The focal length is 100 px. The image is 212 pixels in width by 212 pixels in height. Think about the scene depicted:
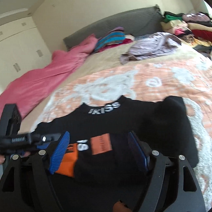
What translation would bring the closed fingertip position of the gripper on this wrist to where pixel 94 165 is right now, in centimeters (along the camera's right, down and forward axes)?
(-1.2, 7.5, 3.8)

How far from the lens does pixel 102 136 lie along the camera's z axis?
0.220 meters

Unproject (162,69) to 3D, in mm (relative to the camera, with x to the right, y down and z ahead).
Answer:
(247, -157, 369)

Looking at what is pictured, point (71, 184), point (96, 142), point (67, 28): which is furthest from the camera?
point (67, 28)

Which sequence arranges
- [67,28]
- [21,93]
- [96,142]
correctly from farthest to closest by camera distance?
[67,28], [21,93], [96,142]

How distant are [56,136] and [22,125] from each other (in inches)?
23.54

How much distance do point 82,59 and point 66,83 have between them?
2.312 feet

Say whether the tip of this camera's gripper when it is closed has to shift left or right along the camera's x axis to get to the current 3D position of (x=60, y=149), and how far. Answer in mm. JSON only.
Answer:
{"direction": "left", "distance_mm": 35}

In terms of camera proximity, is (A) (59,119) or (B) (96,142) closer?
(B) (96,142)

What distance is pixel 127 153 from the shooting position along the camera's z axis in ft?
0.555

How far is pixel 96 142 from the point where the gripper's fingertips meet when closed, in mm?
96

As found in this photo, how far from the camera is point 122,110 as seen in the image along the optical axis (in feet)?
0.862

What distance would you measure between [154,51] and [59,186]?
0.786m

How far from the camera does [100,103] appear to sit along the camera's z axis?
35.0 cm

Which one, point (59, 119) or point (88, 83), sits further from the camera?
point (88, 83)

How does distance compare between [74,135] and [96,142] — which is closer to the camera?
[96,142]

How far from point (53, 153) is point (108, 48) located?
1623 mm

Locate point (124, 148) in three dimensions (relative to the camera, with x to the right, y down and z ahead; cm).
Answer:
(3.6, 8.2, 18.1)

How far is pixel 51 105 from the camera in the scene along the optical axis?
0.507 m

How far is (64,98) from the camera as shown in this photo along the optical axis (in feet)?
1.651

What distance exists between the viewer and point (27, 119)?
54.4 centimetres

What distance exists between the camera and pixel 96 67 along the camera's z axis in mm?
762

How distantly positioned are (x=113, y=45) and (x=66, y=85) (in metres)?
1.226

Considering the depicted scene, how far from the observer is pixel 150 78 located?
35.1 cm

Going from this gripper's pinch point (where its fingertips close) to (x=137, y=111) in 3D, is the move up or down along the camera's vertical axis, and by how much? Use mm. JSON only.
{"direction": "up", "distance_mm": 25}

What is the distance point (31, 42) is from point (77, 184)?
3022 mm

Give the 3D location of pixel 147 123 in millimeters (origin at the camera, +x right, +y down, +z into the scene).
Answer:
(89, 37, 196)
